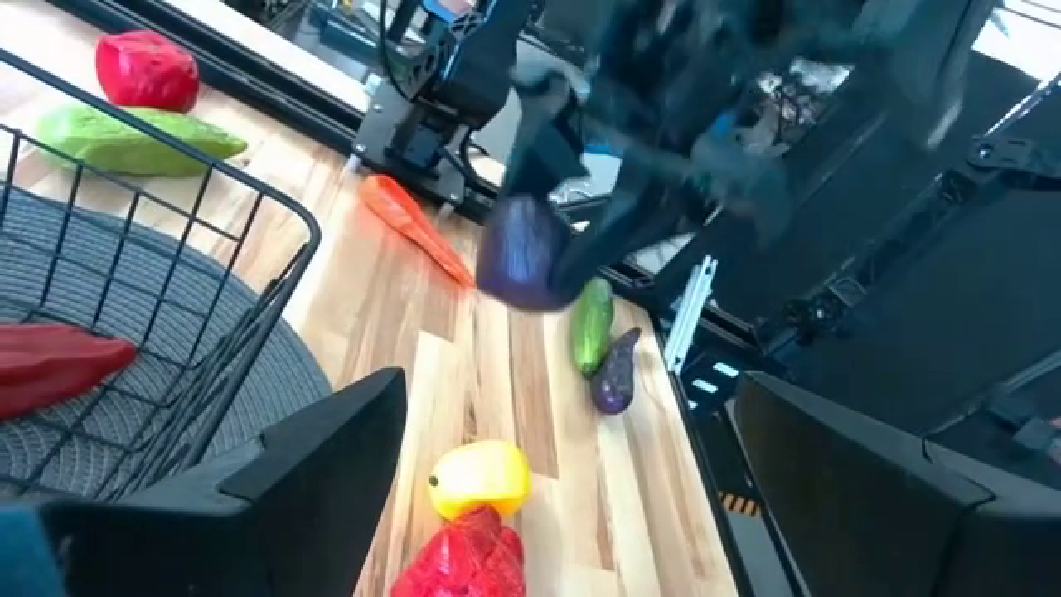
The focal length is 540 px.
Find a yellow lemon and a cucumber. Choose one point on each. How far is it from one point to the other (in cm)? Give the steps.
Yellow lemon: at (481, 475), depth ≈ 33.0 cm
Cucumber: at (90, 135), depth ≈ 34.3 cm
Difference across the image ≈ 33.2 cm
Depth difference = 34.3 - 33.0 = 1.3 cm
Straight-line distance = sqrt(difference across the image^2 + depth difference^2) = sqrt(33.2^2 + 1.3^2) = 33.2 cm
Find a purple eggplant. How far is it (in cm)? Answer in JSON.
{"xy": [614, 378], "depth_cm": 50.6}
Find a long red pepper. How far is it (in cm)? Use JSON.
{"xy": [57, 359], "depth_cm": 24.5}
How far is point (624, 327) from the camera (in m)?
0.658
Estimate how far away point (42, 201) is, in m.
0.324
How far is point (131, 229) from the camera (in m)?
0.350
